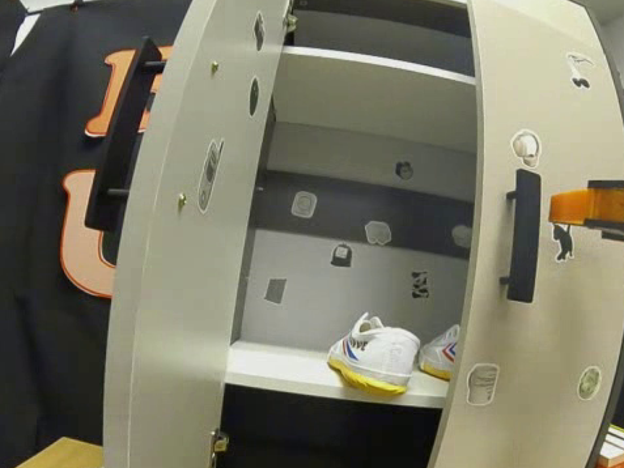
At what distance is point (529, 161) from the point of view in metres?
0.395

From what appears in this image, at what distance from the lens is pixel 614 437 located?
0.397 metres

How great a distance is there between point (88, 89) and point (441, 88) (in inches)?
31.88

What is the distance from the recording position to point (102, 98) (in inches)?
34.20

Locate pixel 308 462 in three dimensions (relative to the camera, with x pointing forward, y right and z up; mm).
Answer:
(590, -2, -420)

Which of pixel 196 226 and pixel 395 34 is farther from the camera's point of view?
pixel 395 34

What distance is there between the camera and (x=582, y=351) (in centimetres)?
37.2

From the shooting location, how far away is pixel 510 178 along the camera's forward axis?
1.272 feet

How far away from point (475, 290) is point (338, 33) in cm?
54.2

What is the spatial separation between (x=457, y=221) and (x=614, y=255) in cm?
33.8

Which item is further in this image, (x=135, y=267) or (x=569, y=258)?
(x=569, y=258)

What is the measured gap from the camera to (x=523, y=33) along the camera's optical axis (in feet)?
1.429

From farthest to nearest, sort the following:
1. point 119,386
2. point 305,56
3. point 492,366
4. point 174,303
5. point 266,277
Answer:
1. point 266,277
2. point 305,56
3. point 492,366
4. point 174,303
5. point 119,386

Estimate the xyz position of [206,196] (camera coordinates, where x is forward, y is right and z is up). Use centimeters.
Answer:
(26.7, -6.8, 2.9)

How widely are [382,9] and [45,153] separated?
2.606 feet

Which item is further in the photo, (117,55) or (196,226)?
(117,55)

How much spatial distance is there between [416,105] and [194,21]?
0.450m

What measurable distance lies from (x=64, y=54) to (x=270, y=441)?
1.172 meters

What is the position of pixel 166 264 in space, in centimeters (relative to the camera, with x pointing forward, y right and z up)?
(20.5, -7.4, -1.6)

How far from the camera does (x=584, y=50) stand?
0.447 meters

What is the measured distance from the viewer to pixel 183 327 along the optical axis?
24.8 centimetres

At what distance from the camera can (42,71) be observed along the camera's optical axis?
0.846 m

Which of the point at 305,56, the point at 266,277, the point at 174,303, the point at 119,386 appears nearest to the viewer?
the point at 119,386
